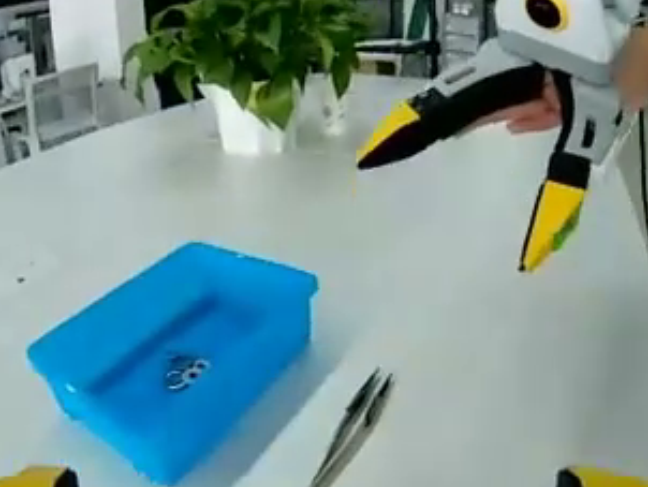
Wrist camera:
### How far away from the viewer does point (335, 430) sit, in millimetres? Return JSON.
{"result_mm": 251}

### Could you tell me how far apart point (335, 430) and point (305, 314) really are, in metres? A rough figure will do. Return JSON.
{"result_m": 0.08}

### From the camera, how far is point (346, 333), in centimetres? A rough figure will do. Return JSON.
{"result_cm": 33}

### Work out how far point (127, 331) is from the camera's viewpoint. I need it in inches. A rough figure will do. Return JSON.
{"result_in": 12}

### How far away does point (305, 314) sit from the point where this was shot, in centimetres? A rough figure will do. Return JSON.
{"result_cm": 30}

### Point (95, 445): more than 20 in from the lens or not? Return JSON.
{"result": false}

